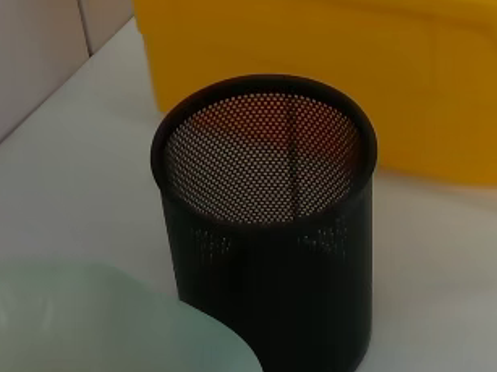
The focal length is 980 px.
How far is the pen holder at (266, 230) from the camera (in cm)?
36.4
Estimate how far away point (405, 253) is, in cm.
44.6
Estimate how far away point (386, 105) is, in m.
0.453
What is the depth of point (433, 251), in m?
0.445
